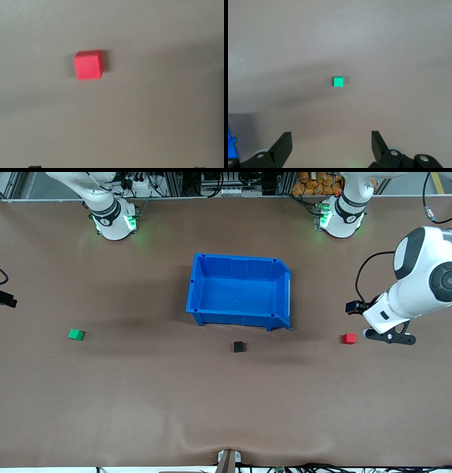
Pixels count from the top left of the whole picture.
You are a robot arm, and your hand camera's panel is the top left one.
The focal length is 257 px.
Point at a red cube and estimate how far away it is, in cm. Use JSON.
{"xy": [89, 65], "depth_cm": 36.4}
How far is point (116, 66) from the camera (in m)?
0.39
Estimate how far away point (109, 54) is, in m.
0.39
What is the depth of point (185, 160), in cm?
45.2
